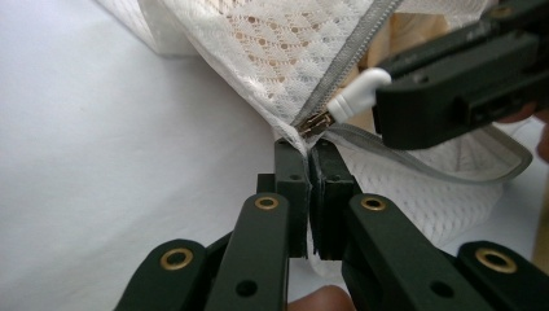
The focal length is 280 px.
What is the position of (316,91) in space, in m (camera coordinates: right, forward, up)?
(0.013, 0.086, 0.020)

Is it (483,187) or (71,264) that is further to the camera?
(483,187)

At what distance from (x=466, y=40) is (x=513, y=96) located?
19 millimetres

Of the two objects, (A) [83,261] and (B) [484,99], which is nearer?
(B) [484,99]

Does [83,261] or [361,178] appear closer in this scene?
[83,261]

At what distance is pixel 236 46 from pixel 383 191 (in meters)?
0.100

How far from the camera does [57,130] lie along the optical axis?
12.5cm

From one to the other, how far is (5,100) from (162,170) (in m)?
0.077

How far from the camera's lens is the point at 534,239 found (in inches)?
6.28

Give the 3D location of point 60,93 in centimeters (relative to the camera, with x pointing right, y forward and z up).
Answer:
(-10.4, 13.5, 3.0)

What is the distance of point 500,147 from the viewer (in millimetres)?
190

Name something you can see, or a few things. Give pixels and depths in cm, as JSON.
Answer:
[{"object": "metal zipper slider", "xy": [315, 122], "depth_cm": 8.5}]

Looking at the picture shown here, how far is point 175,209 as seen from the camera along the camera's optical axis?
0.389 ft

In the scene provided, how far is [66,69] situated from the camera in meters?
0.143

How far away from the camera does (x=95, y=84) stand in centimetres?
14.3

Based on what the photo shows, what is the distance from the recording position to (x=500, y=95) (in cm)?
6.7

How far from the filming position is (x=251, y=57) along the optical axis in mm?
107

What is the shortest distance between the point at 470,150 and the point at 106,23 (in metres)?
0.244
